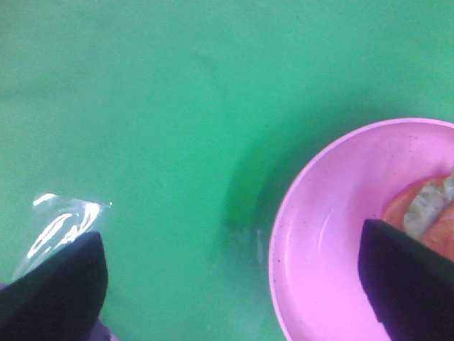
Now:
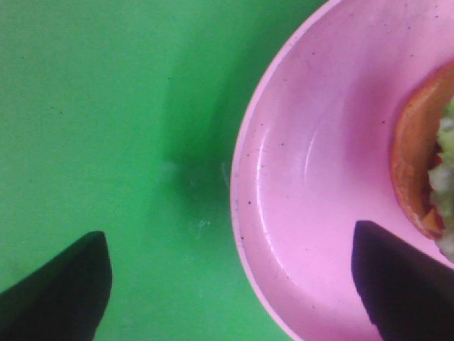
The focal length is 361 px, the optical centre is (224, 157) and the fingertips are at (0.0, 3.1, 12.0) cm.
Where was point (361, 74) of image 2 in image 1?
[359, 181]
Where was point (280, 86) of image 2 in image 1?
[307, 183]
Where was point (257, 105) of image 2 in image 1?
[292, 194]
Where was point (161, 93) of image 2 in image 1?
[227, 179]
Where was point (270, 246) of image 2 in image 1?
[290, 295]
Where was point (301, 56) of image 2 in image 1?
[321, 167]
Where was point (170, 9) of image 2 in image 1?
[240, 129]
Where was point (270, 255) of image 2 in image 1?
[289, 301]
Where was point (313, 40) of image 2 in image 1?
[329, 157]
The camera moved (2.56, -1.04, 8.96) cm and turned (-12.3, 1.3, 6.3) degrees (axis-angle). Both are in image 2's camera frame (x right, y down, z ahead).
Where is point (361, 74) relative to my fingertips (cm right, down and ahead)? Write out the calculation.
Match in image 1: (359, 181)
Lens distortion: small, but there's too little parallax to triangulate reliably
Estimated depth ≈ 17.8 cm
Right of the camera = (x - centre x) · depth / focal length = (361 - 224) · 17.8 / 361 = 6.8 cm
Down from the camera = (y - centre y) · depth / focal length = (74 - 157) · 17.8 / 361 = -4.1 cm
Offset = (right, down, depth) - fingertips = (6.8, -4.1, 17.8) - (0.0, 3.1, 12.0) = (6.8, -7.2, 5.8) cm
Is that point where the fingertips would close? no
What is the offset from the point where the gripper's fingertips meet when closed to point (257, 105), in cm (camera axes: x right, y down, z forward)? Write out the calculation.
Match in image 1: (292, 194)
Lens distortion: small
With the camera's turn undone = (292, 194) rotated by (12.3, -1.3, -6.3) degrees = (283, 109)
Shift in x = 283 - 257 = 26 px
Pixels from centre = 283 - 224 = 59 px
Depth = (focal length · move right - pixels from centre · move ahead) / shift = (361 · 2.56 - 59 · 8.96) / 26 = (924.16 - 528.64) / 26 = 395.52 / 26 = 15.2 cm
Right of the camera = (x - centre x) · depth / focal length = (257 - 224) · 15.2 / 361 = 1.4 cm
Down from the camera = (y - centre y) · depth / focal length = (105 - 157) · 15.2 / 361 = -2.2 cm
Offset = (right, down, depth) - fingertips = (1.4, -2.2, 15.2) - (0.0, 3.1, 12.0) = (1.4, -5.3, 3.2) cm
Is that point where the fingertips would close? no
